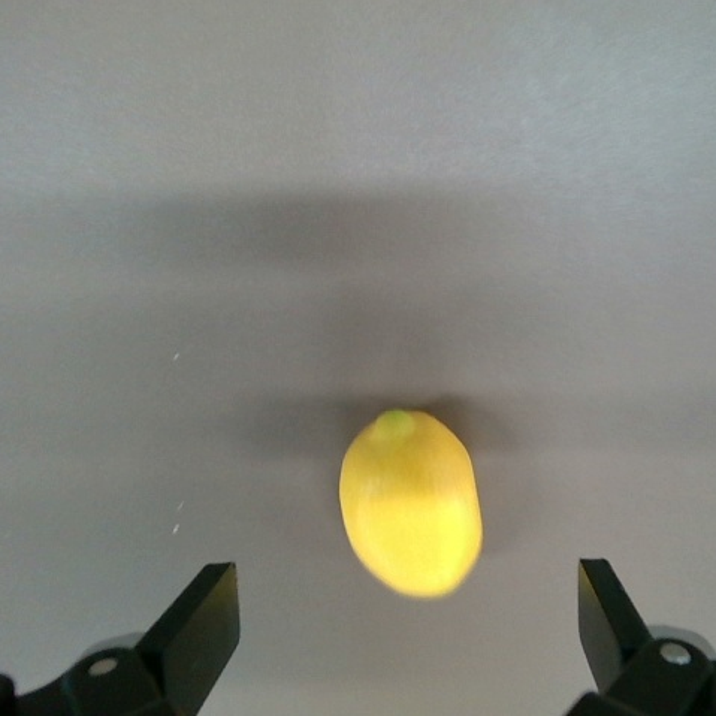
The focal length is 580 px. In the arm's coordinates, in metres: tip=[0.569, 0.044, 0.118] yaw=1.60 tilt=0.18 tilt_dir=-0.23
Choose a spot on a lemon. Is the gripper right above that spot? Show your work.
Lemon: at (410, 502)
Where the gripper would land: (428, 436)
Offset right in the picture ≈ -0.007 m
Offset up in the picture ≈ -0.022 m
Picture right, in the arm's axes = (cos(yaw), sin(yaw)) = (cos(1.60), sin(1.60)) = (-0.029, 1.000)
Picture up, in the arm's axes = (-sin(yaw), cos(yaw)) = (-1.000, -0.029)
Move = offset right × picture right + offset up × picture up = -0.007 × (-0.029, 1.000) + (-0.022) × (-1.000, -0.029) = (0.022, -0.006) m
Goal = tip + move = (0.569, 0.044) + (0.022, -0.006) = (0.591, 0.038) m
Distance to move = √(0.022² + (-0.006)²) = 0.023 m
Lined up (within 0.02 m)? 0.023 ≥ 0.02, so no
